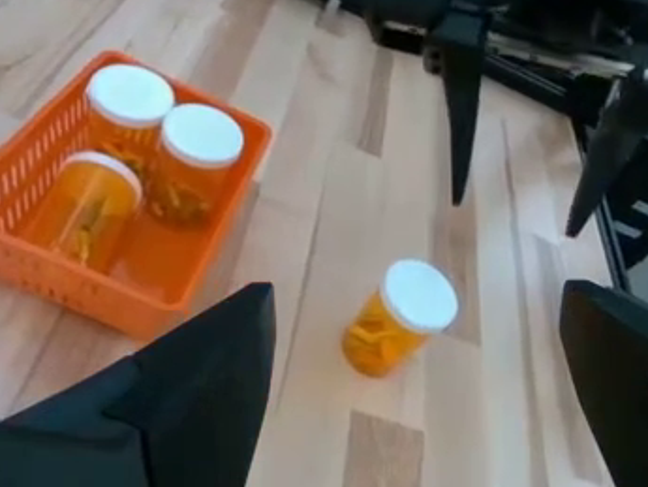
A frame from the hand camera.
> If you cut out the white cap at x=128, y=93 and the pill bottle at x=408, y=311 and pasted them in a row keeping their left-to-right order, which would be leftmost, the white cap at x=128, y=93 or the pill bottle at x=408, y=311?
the white cap
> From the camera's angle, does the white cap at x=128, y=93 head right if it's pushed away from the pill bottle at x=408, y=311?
no
